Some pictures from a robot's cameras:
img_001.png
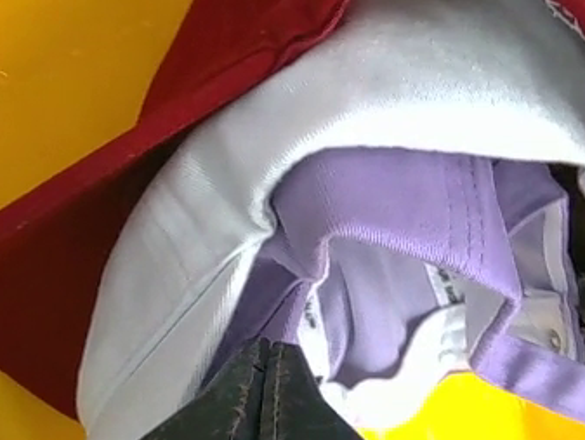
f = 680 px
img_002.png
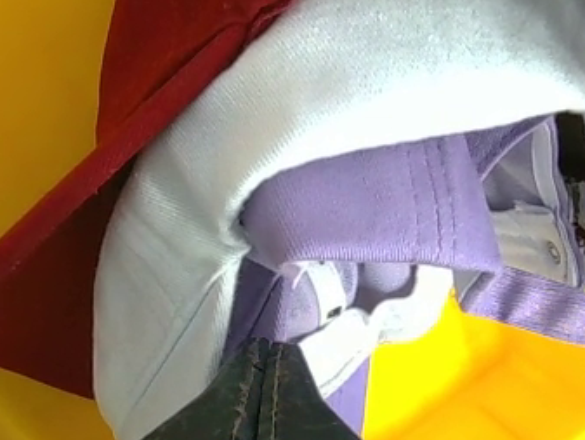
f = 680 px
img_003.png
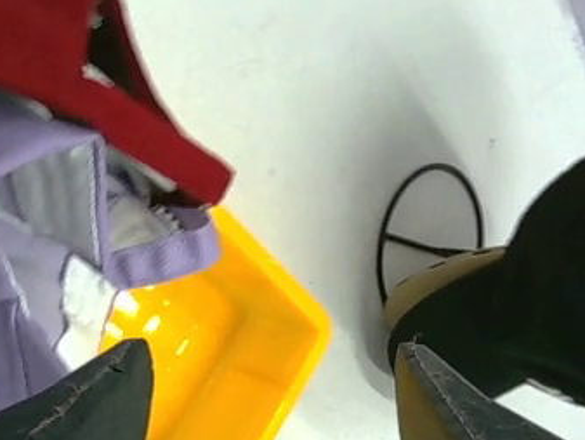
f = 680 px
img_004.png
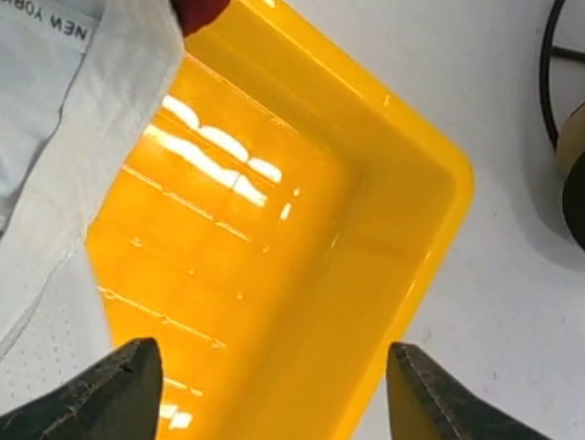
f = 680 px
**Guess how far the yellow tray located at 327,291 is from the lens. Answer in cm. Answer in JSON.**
{"result_cm": 32.4}

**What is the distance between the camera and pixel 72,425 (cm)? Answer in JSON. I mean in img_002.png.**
{"result_cm": 26.3}

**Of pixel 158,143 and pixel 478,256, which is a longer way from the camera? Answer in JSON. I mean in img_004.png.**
{"result": "pixel 478,256"}

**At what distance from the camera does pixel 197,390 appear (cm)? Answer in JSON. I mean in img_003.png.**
{"result_cm": 42.0}

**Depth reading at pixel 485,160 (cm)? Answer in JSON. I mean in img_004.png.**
{"result_cm": 38.5}

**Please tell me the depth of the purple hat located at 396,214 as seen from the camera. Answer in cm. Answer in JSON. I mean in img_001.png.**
{"result_cm": 13.2}

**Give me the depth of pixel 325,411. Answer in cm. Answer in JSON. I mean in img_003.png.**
{"result_cm": 50.3}

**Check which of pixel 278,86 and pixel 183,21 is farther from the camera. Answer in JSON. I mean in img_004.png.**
{"result": "pixel 278,86"}

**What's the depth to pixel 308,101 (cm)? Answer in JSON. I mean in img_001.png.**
{"result_cm": 12.6}

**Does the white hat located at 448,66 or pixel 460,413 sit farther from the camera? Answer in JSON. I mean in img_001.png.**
{"result": "pixel 460,413"}

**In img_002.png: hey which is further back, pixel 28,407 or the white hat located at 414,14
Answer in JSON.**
{"result": "pixel 28,407"}

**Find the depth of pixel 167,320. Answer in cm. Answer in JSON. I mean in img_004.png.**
{"result_cm": 30.4}

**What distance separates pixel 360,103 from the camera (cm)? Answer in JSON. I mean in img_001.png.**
{"result_cm": 12.4}

